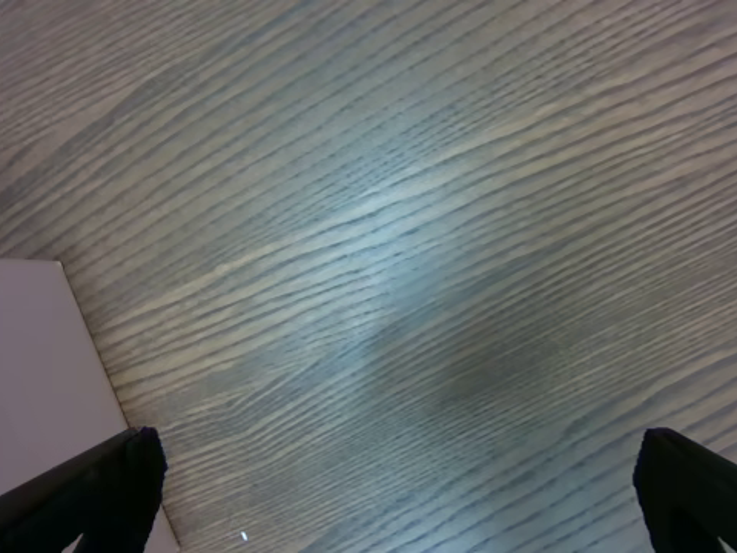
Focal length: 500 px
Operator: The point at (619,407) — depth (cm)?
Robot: 27.0 cm
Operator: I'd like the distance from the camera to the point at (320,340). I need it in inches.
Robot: 11.4 in
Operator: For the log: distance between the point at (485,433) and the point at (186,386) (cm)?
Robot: 17.6 cm
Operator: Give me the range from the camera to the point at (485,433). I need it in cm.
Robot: 27.9 cm
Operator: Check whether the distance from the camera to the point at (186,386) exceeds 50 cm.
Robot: No
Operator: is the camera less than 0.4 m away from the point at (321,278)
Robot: Yes
